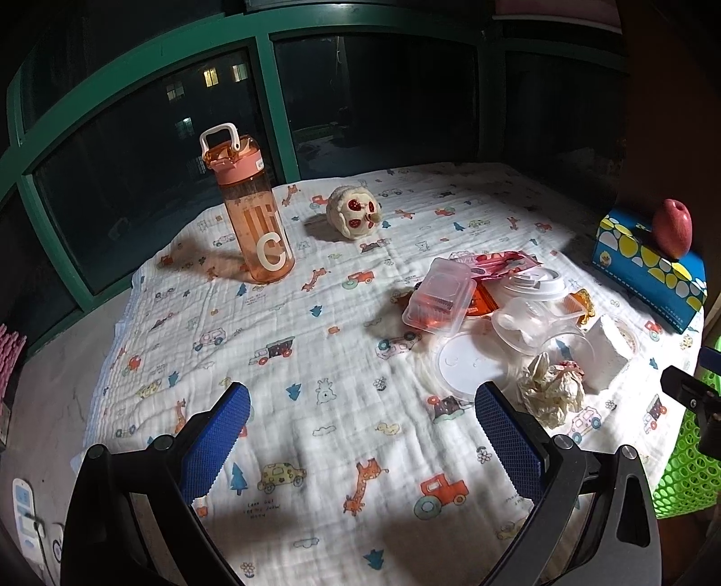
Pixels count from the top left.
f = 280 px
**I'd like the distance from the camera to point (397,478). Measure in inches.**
~7.5 in

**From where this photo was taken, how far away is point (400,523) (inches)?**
~6.4 in

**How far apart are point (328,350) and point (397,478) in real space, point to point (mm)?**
~154 mm

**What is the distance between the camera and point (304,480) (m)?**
~0.197 m

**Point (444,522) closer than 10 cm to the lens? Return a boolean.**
false

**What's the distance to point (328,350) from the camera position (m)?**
~0.297 m

